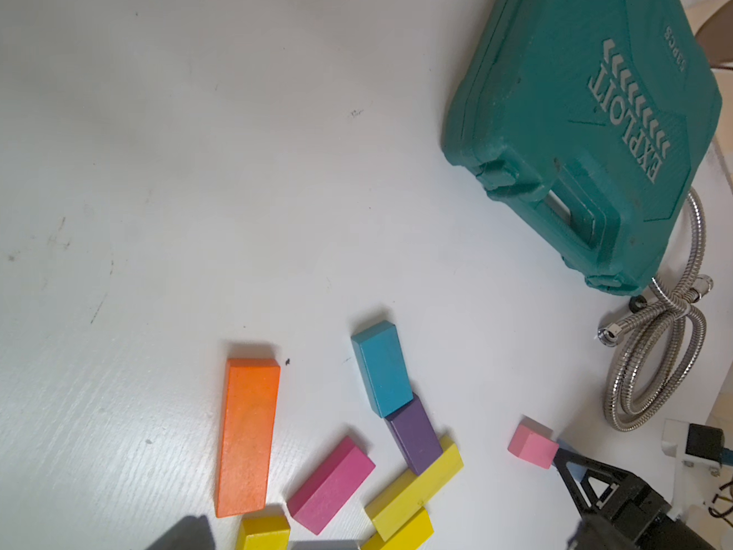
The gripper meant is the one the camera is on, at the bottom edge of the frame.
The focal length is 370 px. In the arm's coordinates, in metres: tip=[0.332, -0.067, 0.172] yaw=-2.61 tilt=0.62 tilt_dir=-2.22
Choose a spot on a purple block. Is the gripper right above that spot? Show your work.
Purple block: pixel (411, 425)
Going straight down, the gripper lands at: (253, 366)
Offset right in the picture ≈ 0.111 m
Offset up in the picture ≈ -0.068 m
Picture right, in the arm's axes = (cos(yaw), sin(yaw)) = (cos(-2.61), sin(-2.61)) = (-0.862, -0.507)
Picture up, in the arm's axes = (-sin(yaw), cos(yaw)) = (0.507, -0.862)
Move = offset right × picture right + offset up × picture up = 0.111 × (-0.862, -0.507) + (-0.068) × (0.507, -0.862) = (-0.130, 0.002) m
New position = tip + move = (0.332, -0.067) + (-0.130, 0.002) = (0.202, -0.065) m
Length of the move = √((-0.130)² + 0.002²) = 0.130 m
Lined up (within 0.02 m)? 0.130 ≥ 0.02, so no
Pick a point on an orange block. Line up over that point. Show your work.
Orange block: pixel (252, 387)
Going straight down, the gripper lands at: (253, 366)
Offset right in the picture ≈ -0.003 m
Offset up in the picture ≈ -0.012 m
Picture right, in the arm's axes = (cos(yaw), sin(yaw)) = (cos(-2.61), sin(-2.61)) = (-0.862, -0.507)
Picture up, in the arm's axes = (-sin(yaw), cos(yaw)) = (0.507, -0.862)
Move = offset right × picture right + offset up × picture up = -0.003 × (-0.862, -0.507) + (-0.012) × (0.507, -0.862) = (-0.003, 0.012) m
New position = tip + move = (0.332, -0.067) + (-0.003, 0.012) = (0.329, -0.055) m
Length of the move = √((-0.003)² + 0.012²) = 0.012 m
Lined up to begin with (within 0.02 m)? 0.012 < 0.02, so yes
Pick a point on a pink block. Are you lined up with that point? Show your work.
Pink block: pixel (337, 477)
Going straight down, the gripper lands at: (253, 366)
Offset right in the picture ≈ 0.049 m
Offset up in the picture ≈ -0.088 m
Picture right, in the arm's axes = (cos(yaw), sin(yaw)) = (cos(-2.61), sin(-2.61)) = (-0.862, -0.507)
Picture up, in the arm's axes = (-sin(yaw), cos(yaw)) = (0.507, -0.862)
Move = offset right × picture right + offset up × picture up = 0.049 × (-0.862, -0.507) + (-0.088) × (0.507, -0.862) = (-0.087, 0.051) m
New position = tip + move = (0.332, -0.067) + (-0.087, 0.051) = (0.245, -0.016) m
Length of the move = √((-0.087)² + 0.051²) = 0.101 m
Lined up (within 0.02 m)? 0.101 ≥ 0.02, so no
